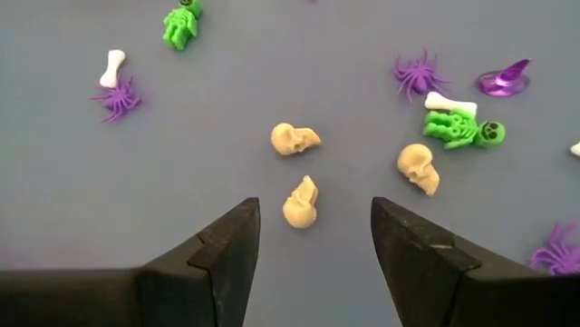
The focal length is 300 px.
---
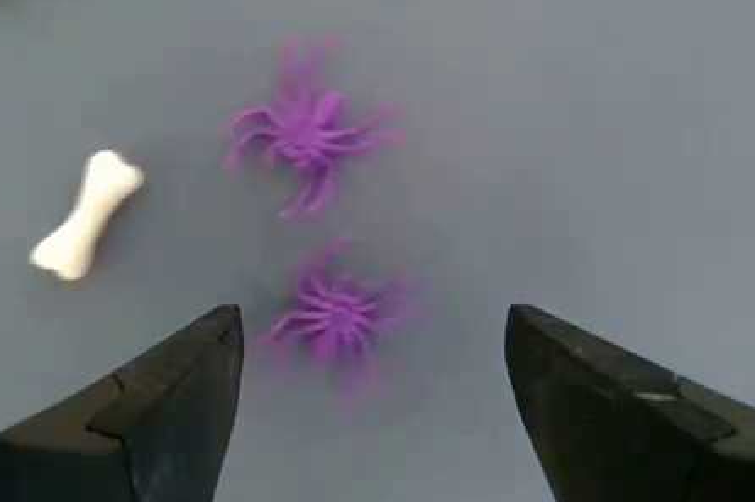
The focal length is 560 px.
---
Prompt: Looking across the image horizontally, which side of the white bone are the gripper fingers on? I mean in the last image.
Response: Right

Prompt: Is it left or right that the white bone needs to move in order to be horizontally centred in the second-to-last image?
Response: Left

